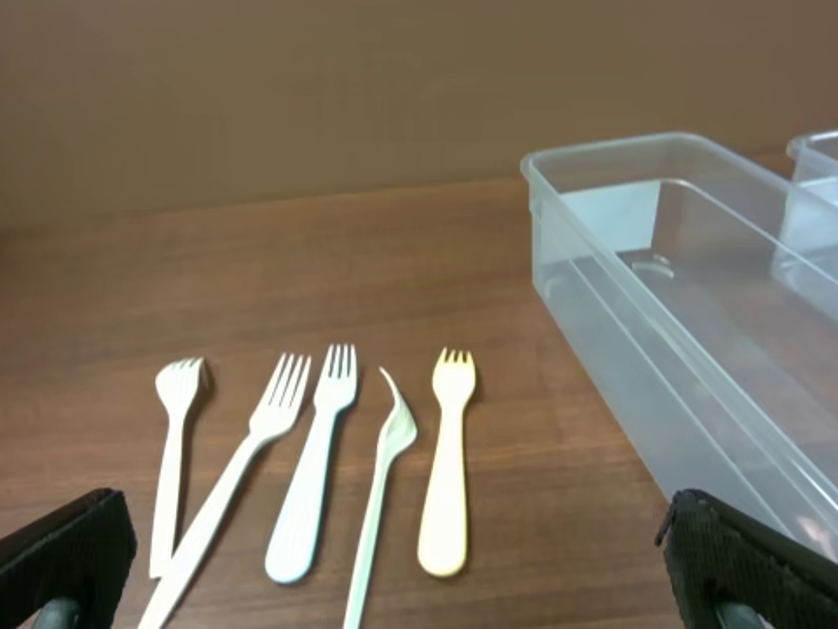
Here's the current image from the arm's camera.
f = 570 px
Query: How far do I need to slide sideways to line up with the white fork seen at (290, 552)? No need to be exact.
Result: left by 2 inches
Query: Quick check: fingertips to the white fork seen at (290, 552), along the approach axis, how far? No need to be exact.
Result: 5 inches
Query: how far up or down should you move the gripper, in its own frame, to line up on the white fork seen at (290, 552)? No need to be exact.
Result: down by 6 inches
